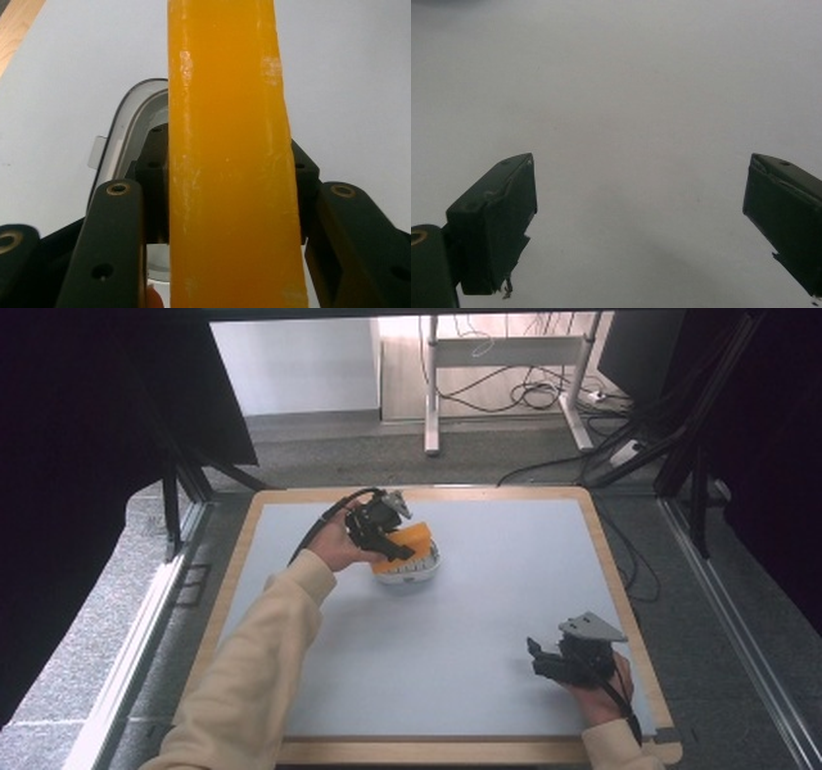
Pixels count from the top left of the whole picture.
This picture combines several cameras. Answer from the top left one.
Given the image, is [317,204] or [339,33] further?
[339,33]

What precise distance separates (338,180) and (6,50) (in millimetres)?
343

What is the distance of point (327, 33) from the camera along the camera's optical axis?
0.245m

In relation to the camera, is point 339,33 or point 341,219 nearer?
point 341,219

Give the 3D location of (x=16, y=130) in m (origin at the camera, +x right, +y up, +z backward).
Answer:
(-0.170, 0.021, -0.244)

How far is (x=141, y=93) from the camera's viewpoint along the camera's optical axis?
19.0cm

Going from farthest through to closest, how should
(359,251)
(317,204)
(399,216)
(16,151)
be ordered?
(16,151) > (399,216) > (317,204) > (359,251)

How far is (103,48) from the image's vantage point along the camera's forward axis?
0.261 metres

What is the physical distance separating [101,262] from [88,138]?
0.205m

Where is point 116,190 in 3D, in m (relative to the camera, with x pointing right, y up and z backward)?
(-0.026, -0.011, -0.079)

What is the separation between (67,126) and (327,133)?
0.219 meters

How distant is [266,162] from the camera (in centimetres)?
7.3

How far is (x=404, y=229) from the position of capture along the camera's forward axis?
204 millimetres

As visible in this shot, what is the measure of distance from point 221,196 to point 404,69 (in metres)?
0.242

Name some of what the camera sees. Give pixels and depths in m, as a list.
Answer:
- orange block (231, 167): 0.072 m
- curved white wall (130, 121): 0.198 m

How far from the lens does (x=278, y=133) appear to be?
0.244 ft

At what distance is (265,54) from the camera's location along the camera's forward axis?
7.9 centimetres

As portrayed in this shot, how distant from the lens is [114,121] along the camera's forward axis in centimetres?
17.2
